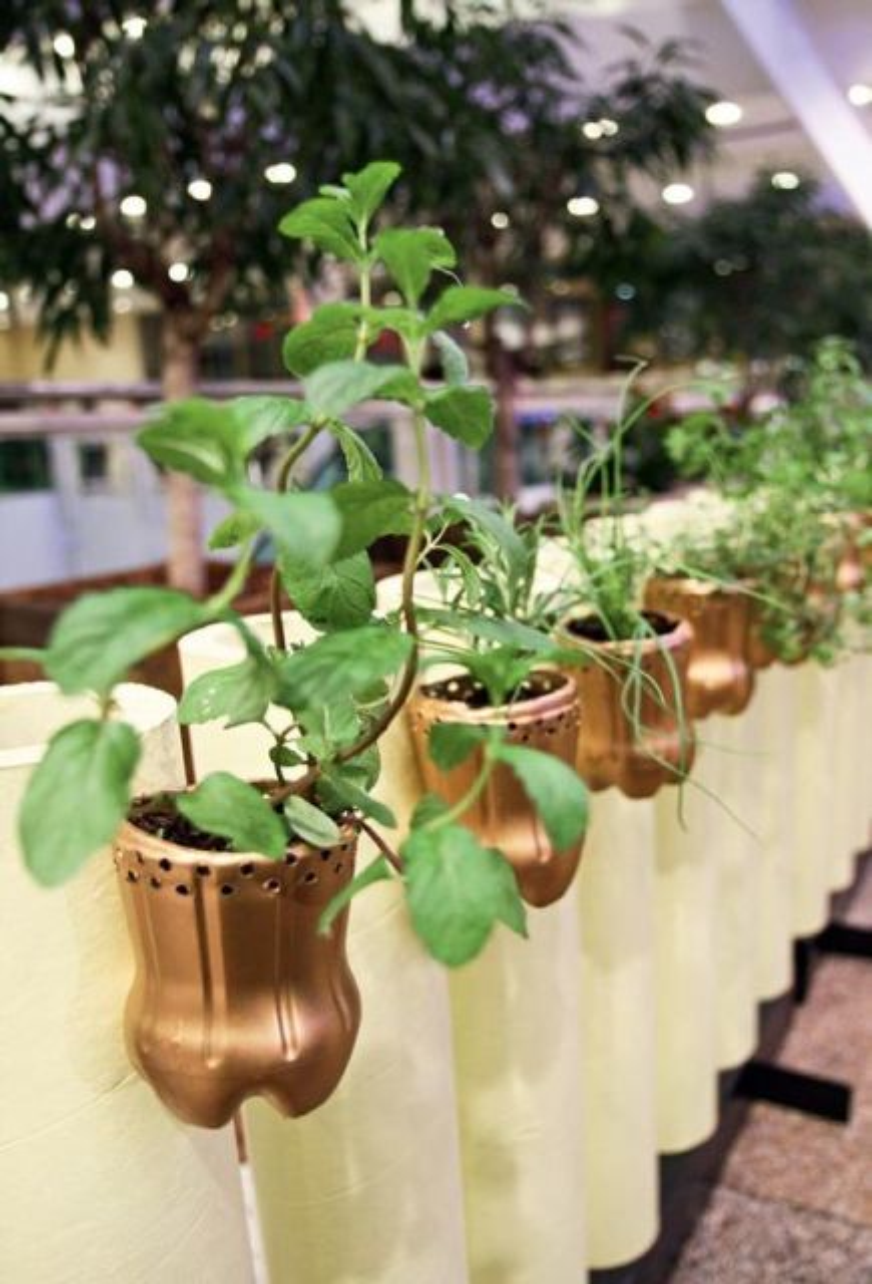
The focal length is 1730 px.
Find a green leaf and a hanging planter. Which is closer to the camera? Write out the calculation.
Green leaf: at (77, 797), depth ≈ 63.8 cm
Hanging planter: at (235, 974), depth ≈ 75.6 cm
Comparison: 63.8 < 75.6
Answer: green leaf
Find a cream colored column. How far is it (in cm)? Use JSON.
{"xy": [620, 1030], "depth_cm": 121.8}
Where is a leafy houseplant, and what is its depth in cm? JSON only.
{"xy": [622, 636], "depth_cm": 109.8}
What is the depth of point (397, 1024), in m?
0.958
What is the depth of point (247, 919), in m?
0.745
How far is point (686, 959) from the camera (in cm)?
135.8
